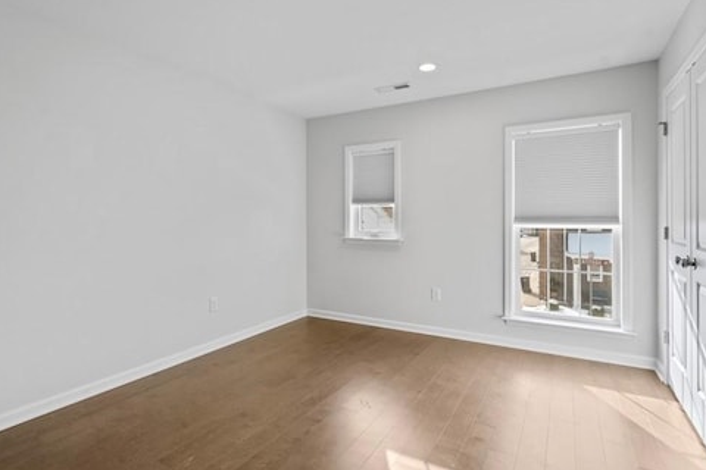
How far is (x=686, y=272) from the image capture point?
262 cm

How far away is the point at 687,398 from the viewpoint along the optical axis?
2677 mm

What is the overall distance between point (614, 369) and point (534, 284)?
95cm

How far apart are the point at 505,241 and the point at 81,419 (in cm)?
375

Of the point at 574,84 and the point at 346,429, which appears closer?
the point at 346,429

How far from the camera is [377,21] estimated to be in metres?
2.66

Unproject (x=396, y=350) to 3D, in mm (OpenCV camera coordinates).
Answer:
(415, 1121, 3940)

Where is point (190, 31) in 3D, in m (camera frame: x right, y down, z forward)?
(-1.17, -1.47, 2.77)

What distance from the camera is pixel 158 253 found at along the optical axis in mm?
3349

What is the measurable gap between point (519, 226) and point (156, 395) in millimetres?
3517

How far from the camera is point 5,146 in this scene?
237 cm

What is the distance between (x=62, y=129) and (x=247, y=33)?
146 cm

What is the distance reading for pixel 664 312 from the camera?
3246 mm

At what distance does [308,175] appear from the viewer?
5218 millimetres

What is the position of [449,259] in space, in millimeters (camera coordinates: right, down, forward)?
(1029, 257, 4347)

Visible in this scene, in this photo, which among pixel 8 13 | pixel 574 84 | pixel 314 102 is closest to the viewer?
pixel 8 13

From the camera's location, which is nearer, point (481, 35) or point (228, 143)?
point (481, 35)

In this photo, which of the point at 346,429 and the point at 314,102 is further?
the point at 314,102

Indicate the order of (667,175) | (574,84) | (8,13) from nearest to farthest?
(8,13) → (667,175) → (574,84)

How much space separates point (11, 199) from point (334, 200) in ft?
10.8

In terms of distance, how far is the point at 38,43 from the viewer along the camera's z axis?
2491 millimetres

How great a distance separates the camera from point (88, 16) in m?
2.51

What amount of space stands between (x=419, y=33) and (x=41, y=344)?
11.0ft
